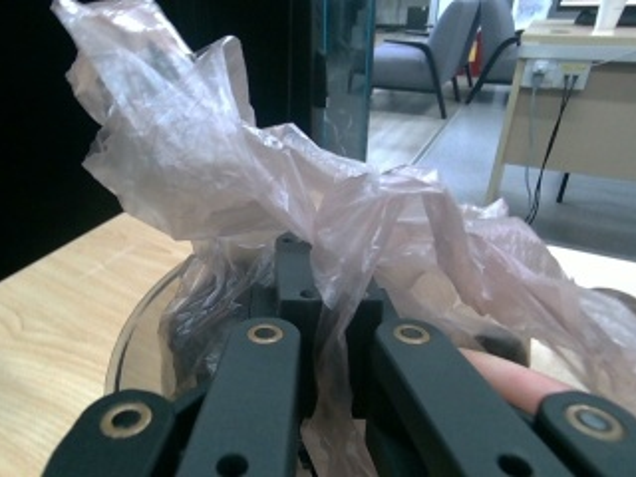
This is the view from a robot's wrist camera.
The camera is separated from the light desk seen at x=611, y=120 by 1.38m.
The actual distance between the spot at pixel x=42, y=400 and the spot at pixel x=575, y=225 is close to 2.00m.
From the spot at pixel x=597, y=251 to the light desk seen at x=611, y=120 it is 0.54m.
Between the spot at pixel x=378, y=60 and the spot at pixel x=96, y=265, the greater distance from the camera belongs to the spot at pixel x=378, y=60.
The camera sees the spot at pixel x=597, y=251 at a depth of 1.70m.
